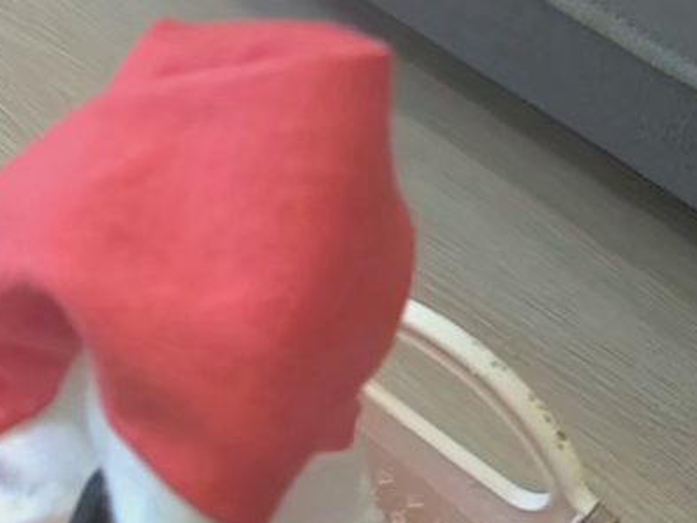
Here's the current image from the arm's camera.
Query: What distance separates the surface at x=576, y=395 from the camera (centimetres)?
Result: Around 46.4 centimetres
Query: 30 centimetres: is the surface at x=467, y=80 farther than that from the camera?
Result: Yes
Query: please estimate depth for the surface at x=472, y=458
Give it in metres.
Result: Around 0.270 metres
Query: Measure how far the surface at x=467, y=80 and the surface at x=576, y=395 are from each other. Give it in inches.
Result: Around 8.4 inches
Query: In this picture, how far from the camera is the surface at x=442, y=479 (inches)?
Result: Around 10.9 inches
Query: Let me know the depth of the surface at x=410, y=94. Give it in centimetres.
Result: Around 55.9 centimetres
